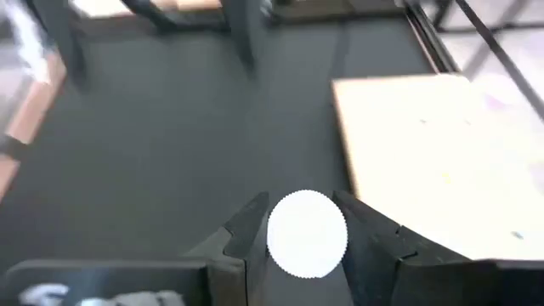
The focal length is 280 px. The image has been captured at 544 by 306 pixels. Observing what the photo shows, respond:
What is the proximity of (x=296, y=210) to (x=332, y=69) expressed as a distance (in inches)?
17.87

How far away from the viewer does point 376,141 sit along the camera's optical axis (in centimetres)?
35.8

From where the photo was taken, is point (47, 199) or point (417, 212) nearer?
point (417, 212)

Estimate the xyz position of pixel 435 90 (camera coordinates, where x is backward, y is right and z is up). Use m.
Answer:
(-0.399, 0.238, 0.094)

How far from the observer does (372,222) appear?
0.08 m

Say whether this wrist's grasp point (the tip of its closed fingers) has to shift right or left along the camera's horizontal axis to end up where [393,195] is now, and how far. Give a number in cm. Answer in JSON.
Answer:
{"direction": "right", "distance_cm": 13.0}

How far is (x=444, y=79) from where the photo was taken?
409 mm

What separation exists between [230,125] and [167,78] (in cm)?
17.0

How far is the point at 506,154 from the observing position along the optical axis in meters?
0.34

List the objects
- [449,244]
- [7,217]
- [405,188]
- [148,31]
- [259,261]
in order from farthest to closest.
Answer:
1. [148,31]
2. [7,217]
3. [405,188]
4. [449,244]
5. [259,261]

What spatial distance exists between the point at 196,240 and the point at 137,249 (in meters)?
0.07

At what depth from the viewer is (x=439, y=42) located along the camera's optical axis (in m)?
0.50

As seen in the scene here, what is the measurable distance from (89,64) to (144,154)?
0.27m

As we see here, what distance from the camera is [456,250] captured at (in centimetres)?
28.1

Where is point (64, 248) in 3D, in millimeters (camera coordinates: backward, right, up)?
(-347, -267, -120)

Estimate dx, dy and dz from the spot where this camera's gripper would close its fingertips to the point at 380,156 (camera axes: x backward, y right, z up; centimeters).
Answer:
(-23.7, 12.5, 1.5)

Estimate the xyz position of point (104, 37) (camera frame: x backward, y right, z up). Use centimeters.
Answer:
(-57.0, -35.3, 24.5)

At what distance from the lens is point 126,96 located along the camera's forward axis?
48.6 cm

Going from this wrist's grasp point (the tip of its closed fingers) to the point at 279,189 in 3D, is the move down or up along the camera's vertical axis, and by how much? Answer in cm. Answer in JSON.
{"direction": "down", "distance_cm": 3.0}

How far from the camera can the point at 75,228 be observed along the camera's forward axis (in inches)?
14.21

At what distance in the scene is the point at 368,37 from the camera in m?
0.54

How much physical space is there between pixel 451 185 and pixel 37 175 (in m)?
0.57

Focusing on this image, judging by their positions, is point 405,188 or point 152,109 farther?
point 152,109

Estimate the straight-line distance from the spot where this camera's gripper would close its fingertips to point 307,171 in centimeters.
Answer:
28.2

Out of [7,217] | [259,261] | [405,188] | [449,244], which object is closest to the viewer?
[259,261]

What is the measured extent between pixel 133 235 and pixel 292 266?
334 millimetres

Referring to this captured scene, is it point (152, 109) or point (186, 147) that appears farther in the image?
point (152, 109)
